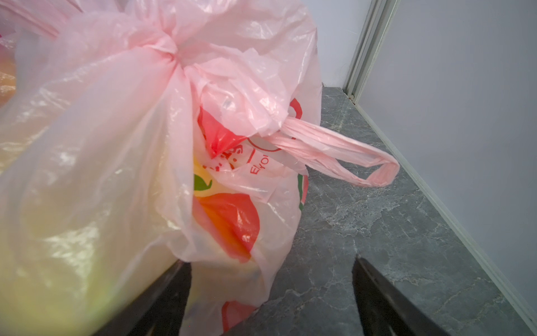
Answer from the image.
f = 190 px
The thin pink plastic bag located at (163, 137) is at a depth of 73 millimeters.
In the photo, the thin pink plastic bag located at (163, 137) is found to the left of the gripper.
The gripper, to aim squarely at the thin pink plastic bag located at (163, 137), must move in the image up.
